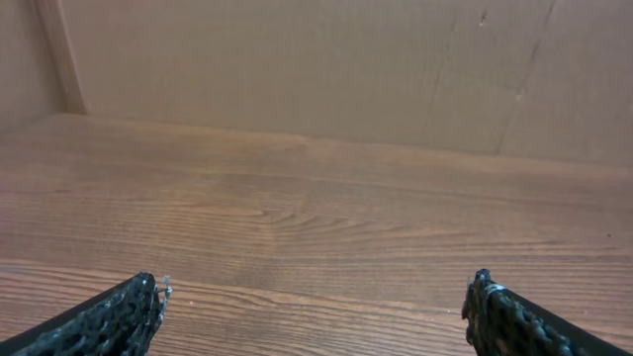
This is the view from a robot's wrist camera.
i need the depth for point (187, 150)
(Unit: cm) 53.7 cm
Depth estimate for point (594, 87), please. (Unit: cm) 54.7 cm
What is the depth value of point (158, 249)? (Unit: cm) 33.5 cm
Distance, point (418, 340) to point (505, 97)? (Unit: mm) 481 mm
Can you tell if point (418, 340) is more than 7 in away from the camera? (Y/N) Y
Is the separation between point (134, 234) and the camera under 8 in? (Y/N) N
